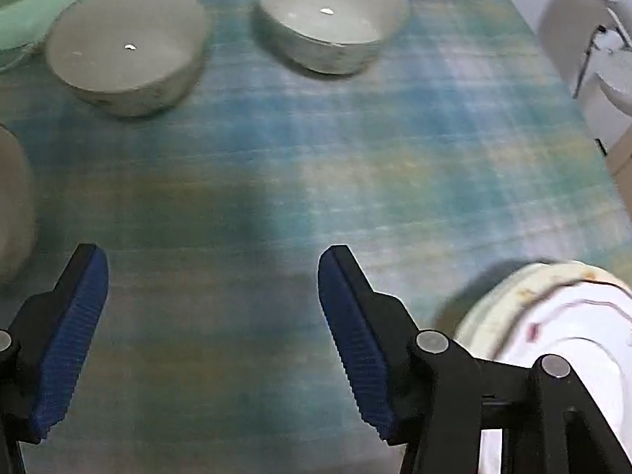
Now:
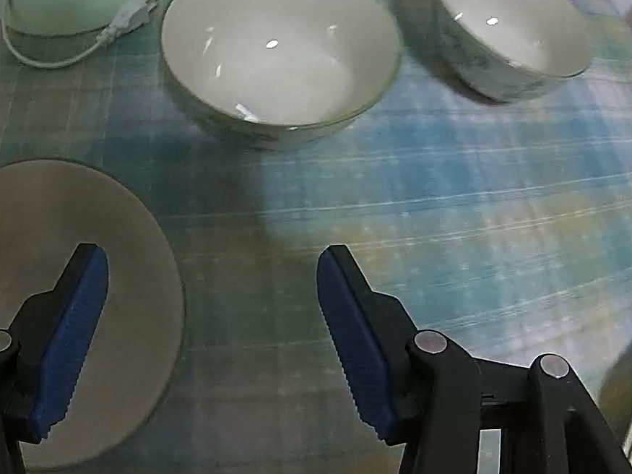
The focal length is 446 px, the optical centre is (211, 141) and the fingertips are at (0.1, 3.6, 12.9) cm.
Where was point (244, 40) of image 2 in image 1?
[108, 44]
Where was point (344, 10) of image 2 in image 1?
[185, 16]
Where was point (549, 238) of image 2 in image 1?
[371, 184]
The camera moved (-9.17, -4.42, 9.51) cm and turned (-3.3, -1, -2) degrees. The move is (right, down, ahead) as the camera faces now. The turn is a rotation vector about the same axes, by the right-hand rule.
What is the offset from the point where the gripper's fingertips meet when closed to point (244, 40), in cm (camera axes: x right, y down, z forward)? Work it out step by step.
Same point in image 1: (108, 44)
Lens distortion: small
Without the rotation = (108, 44) rotated by (3.3, 1, 2) degrees = (119, 14)
Shift in x = 119 − 244 = -125 px
Pixels from centre = 119 − 211 = -92 px
Depth = (focal length × move right − pixels from centre × move ahead) / shift = (446 × (-9.17) − (-92) × 9.51) / (-125) = (-4089.82 − (-874.92)) / (-125) = -3214.9 / (-125) = 25.7 cm
Right of the camera ≈ 2.0 cm
Down from the camera ≈ -6.0 cm
Offset = (right, down, depth) − fingertips = (2.0, -6.0, 25.7) − (0.1, 3.6, 12.9) = (1.9, -9.6, 12.8) cm
Would the fingertips close on that exact spot? no
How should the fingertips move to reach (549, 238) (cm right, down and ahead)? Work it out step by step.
Same point in image 1: (371, 184)
Lens distortion: too large to triangulate
Depth ≈ 21.8 cm
Right of the camera ≈ 21.5 cm
Down from the camera ≈ 6.2 cm
Offset = (right, down, depth) − fingertips = (21.5, 6.2, 21.8) − (0.1, 3.6, 12.9) = (21.4, 2.6, 8.9) cm
Would the fingertips close on that exact spot? no
